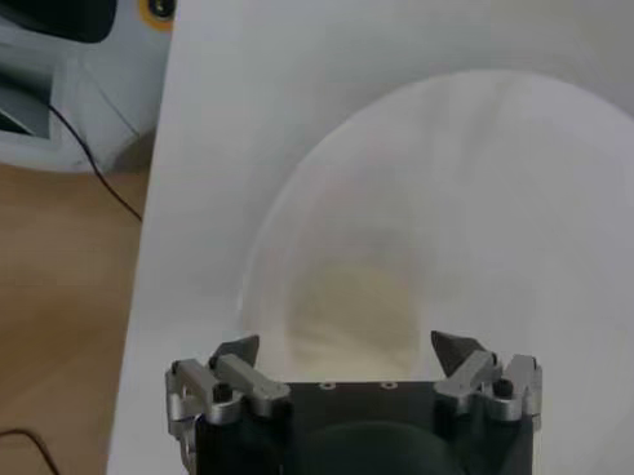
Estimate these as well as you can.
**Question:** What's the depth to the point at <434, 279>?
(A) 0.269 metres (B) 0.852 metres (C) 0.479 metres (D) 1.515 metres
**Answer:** (A) 0.269 metres

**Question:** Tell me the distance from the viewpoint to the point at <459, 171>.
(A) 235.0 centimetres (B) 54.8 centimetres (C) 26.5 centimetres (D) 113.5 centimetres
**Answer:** (C) 26.5 centimetres

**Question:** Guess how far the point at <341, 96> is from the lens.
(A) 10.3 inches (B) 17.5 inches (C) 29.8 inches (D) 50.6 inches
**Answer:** (A) 10.3 inches

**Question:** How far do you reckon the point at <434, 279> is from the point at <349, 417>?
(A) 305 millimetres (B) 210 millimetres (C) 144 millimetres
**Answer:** (C) 144 millimetres

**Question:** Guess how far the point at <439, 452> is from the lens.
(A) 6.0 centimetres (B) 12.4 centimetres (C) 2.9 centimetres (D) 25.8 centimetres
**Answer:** (B) 12.4 centimetres

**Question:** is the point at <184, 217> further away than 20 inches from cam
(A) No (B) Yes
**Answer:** (A) No

